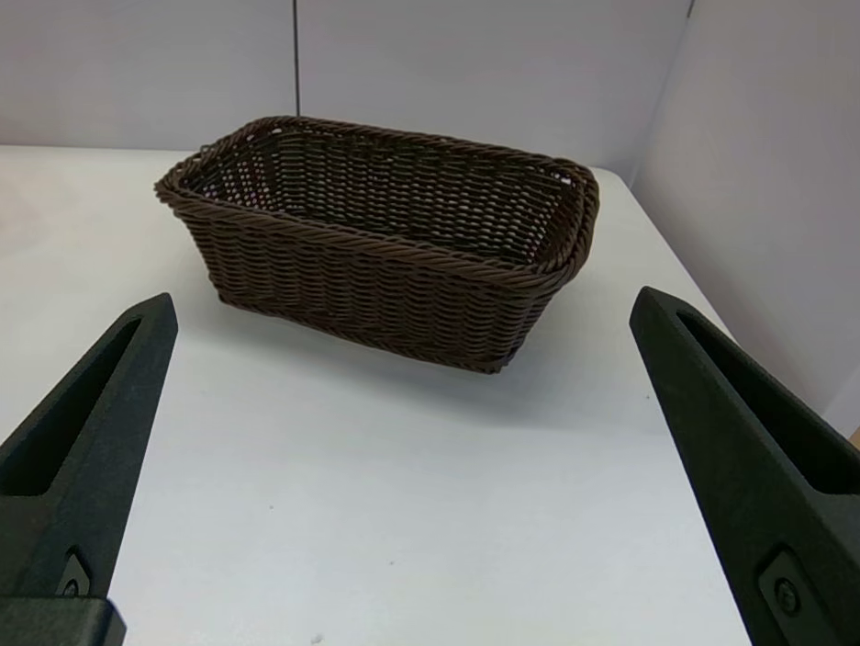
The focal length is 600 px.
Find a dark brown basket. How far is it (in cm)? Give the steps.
Pixel: (389, 263)
Endpoints: (157, 191), (573, 276)
Size in the image = sqrt((573 - 157)**2 + (276 - 191)**2) = 425 px
Physical size ~ 26.4 cm
Depth = focal length * physical size / size in the image = 600 * 26.4 / 425 = 37.3 cm
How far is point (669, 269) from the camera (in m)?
0.491
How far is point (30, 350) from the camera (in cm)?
40.4
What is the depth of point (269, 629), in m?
0.257
